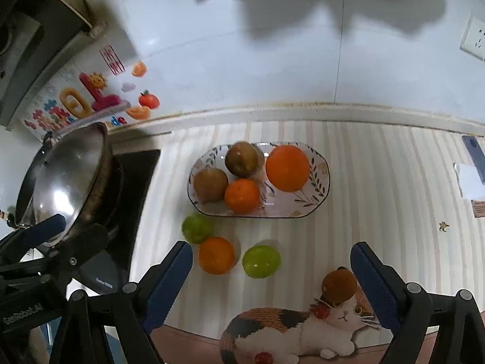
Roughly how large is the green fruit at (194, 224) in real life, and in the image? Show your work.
True size ≈ 5.2 cm
Edges: (189, 214), (204, 240)
Apparent size = √((204 - 189)² + (240 - 214)²) = 30 px
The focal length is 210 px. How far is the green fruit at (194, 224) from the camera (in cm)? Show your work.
Distance = focal length · true size / apparent size = 210 · 5.2 / 30 = 36.4 cm
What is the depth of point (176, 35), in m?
0.283
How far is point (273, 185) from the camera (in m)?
0.369
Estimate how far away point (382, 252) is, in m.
0.324
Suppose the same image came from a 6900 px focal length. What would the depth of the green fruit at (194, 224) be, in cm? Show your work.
Distance = focal length · true size / apparent size = 6900 · 5.2 / 30 = 1196.0 cm
